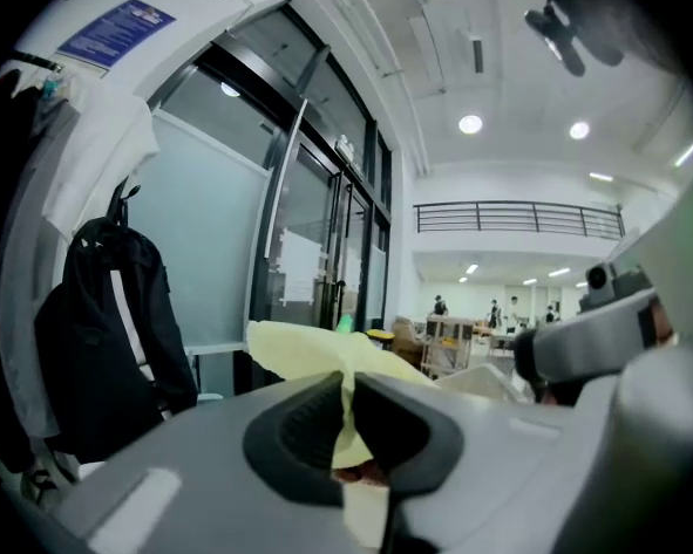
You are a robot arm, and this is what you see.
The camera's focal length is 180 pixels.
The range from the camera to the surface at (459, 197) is 4.05m.
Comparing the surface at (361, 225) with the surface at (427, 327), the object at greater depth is the surface at (361, 225).
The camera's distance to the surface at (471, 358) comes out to 2.88m.
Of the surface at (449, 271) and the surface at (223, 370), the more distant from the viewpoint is the surface at (449, 271).
